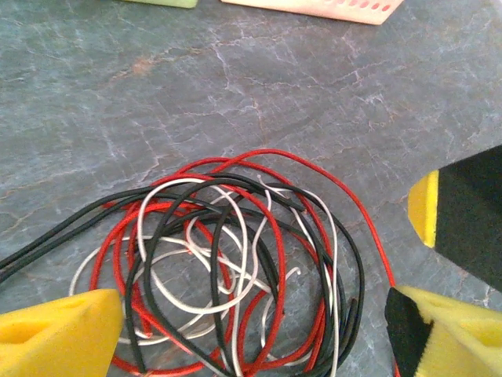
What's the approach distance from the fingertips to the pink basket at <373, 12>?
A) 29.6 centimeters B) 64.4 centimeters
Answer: A) 29.6 centimeters
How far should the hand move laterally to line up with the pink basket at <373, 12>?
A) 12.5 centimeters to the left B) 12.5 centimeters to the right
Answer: B) 12.5 centimeters to the right
